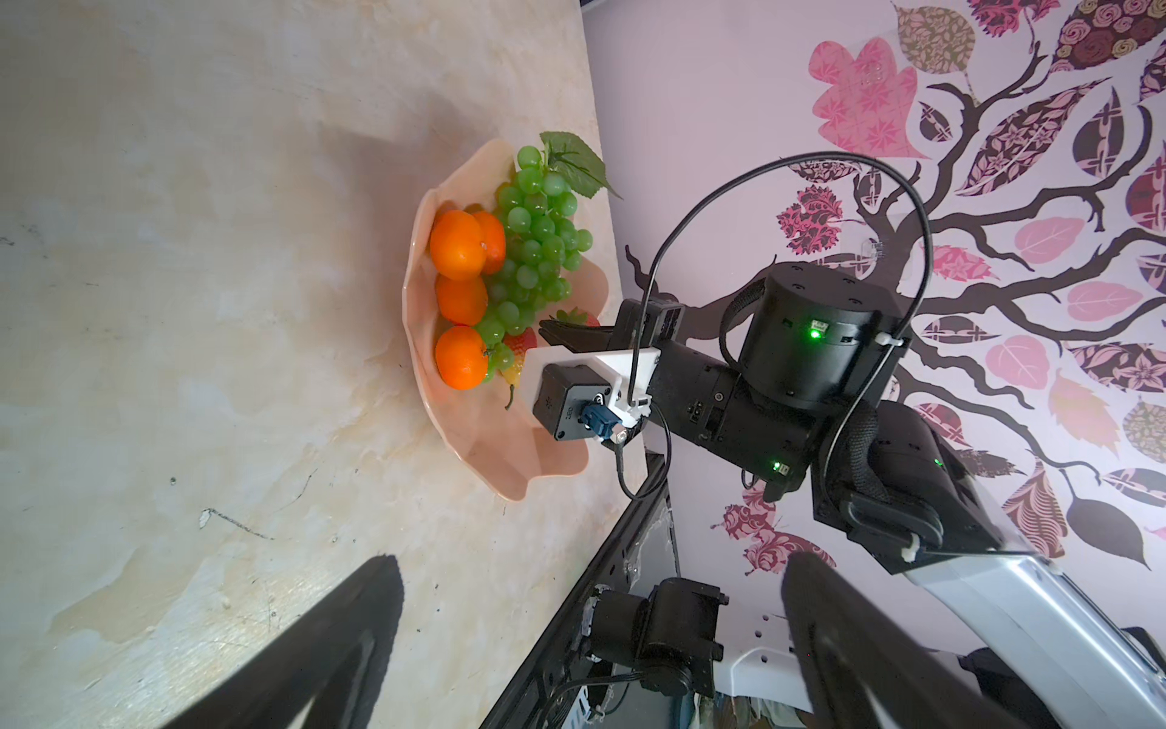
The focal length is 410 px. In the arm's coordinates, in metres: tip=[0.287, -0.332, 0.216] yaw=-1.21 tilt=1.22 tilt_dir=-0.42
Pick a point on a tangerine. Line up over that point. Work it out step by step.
Tangerine: at (455, 239)
Spot straight below the gripper: (203, 526)
Gap right in the picture ≈ 0.074 m
Gap up in the picture ≈ 0.154 m
Picture right, in the arm's axes = (cos(yaw), sin(yaw)) = (cos(-1.21), sin(-1.21)) = (0.353, -0.936)
Picture up, in the arm's axes = (-sin(yaw), cos(yaw)) = (0.936, 0.353)
Move = gap right * picture right + gap up * picture up = 0.074 * (0.353, -0.936) + 0.154 * (0.936, 0.353) = (0.170, -0.015) m
Target = tip + move = (0.287, -0.332) + (0.170, -0.015) = (0.457, -0.347) m
Length of the move = sqrt(0.170^2 + (-0.015)^2) = 0.171 m
Already lined up (within 0.02 m)? 0.171 >= 0.02, so no
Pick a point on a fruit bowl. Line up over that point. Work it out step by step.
Fruit bowl: at (495, 438)
Spot straight below the gripper: (203, 526)
Gap right in the picture ≈ 0.164 m
Gap up in the picture ≈ 0.045 m
Picture right, in the arm's axes = (cos(yaw), sin(yaw)) = (cos(-1.21), sin(-1.21)) = (0.353, -0.936)
Picture up, in the arm's axes = (-sin(yaw), cos(yaw)) = (0.936, 0.353)
Move = gap right * picture right + gap up * picture up = 0.164 * (0.353, -0.936) + 0.045 * (0.936, 0.353) = (0.100, -0.138) m
Target = tip + move = (0.287, -0.332) + (0.100, -0.138) = (0.387, -0.470) m
Length of the move = sqrt(0.100^2 + (-0.138)^2) = 0.170 m
Already lined up (within 0.02 m)? 0.170 >= 0.02, so no
